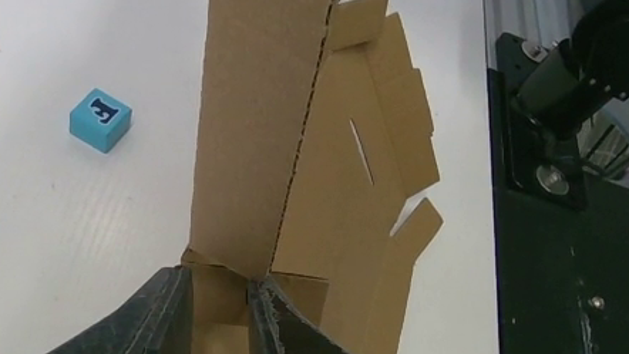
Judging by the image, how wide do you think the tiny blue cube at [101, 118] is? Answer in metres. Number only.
0.033
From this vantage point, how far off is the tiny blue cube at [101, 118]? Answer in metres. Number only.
0.350
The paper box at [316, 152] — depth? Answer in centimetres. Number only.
28.6
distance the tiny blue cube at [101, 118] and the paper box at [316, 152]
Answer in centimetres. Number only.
14.4
